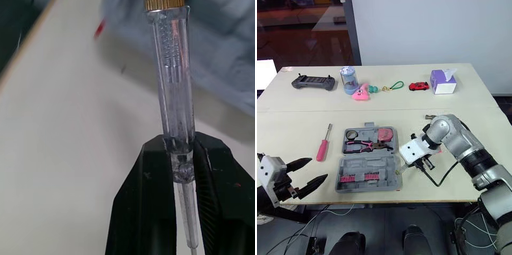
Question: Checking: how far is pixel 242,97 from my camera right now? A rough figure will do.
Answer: 13 cm

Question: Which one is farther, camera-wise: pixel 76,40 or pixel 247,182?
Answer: Pixel 76,40

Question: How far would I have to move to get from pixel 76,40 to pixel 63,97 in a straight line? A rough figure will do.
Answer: 3 cm

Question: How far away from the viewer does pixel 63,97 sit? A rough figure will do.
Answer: 15 cm

